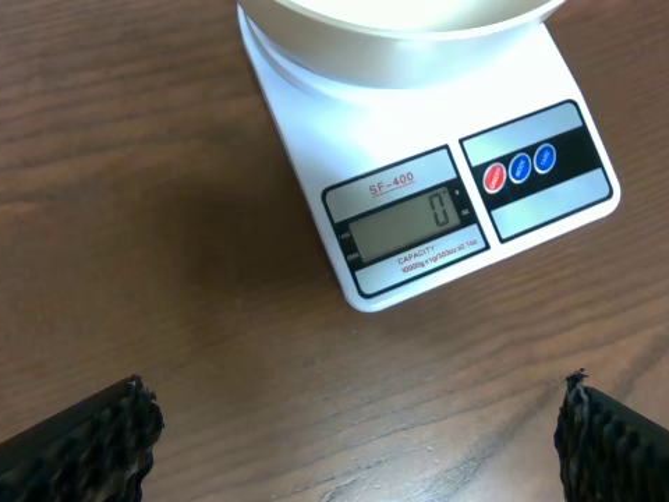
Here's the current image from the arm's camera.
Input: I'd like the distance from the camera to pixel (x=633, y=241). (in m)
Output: 0.231 metres or so.
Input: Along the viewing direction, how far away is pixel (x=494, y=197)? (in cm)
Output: 21.7 centimetres, roughly.
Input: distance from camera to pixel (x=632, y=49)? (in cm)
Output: About 25.5 centimetres from the camera.
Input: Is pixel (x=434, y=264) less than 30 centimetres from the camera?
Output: Yes.
